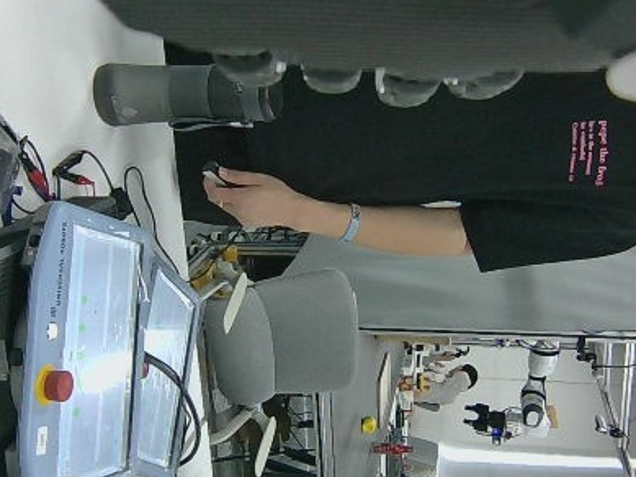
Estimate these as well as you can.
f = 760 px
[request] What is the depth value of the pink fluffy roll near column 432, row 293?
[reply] I don't see the pink fluffy roll anywhere in the frame.
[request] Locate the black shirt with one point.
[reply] column 530, row 177
